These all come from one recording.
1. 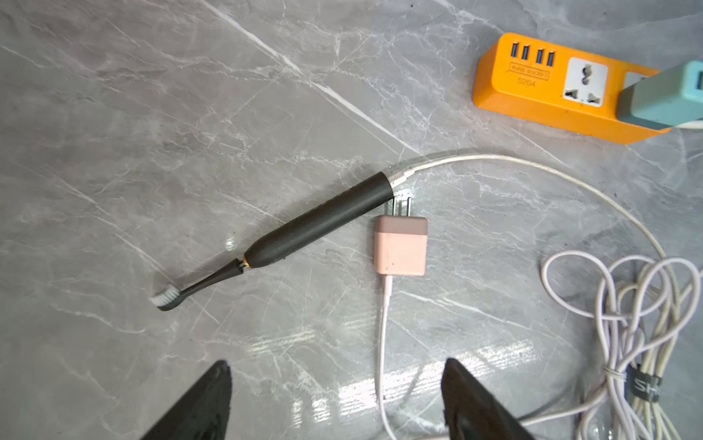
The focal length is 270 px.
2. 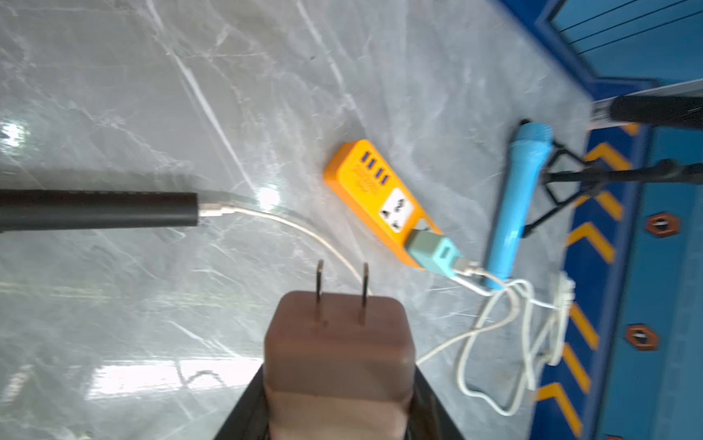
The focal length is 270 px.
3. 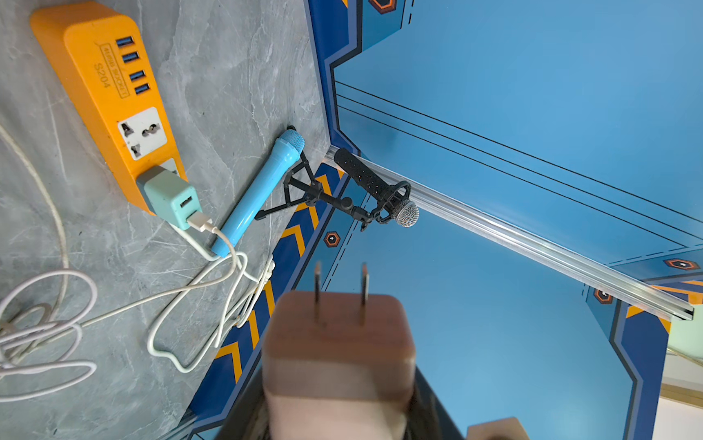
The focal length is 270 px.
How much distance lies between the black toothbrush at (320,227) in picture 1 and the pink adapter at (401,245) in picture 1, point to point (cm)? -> Just about 6.8 centimeters.
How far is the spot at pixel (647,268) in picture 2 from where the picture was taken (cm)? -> Maybe 54.0 centimeters.
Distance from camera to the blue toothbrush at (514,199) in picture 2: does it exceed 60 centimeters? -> No
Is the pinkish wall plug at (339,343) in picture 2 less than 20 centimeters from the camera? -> Yes
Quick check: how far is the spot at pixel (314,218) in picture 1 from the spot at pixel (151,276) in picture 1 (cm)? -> About 15.5 centimeters apart.
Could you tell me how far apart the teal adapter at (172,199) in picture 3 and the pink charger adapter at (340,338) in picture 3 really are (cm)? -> Just about 21.9 centimeters.
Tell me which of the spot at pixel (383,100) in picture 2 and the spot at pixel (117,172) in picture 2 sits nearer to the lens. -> That's the spot at pixel (117,172) in picture 2.
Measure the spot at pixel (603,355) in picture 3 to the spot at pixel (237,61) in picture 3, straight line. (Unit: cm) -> Best guess: 93.7 centimeters.
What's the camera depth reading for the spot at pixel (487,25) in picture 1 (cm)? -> The camera is 26.7 centimeters from the spot at pixel (487,25) in picture 1.
